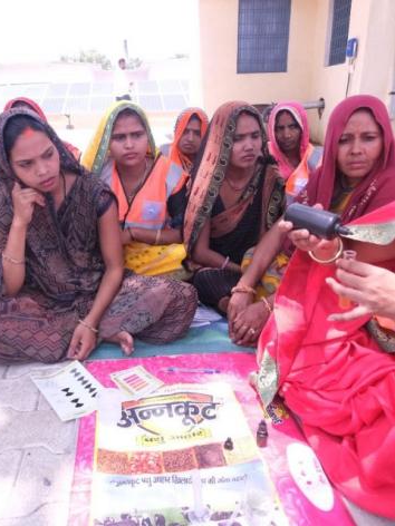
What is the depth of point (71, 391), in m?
2.01
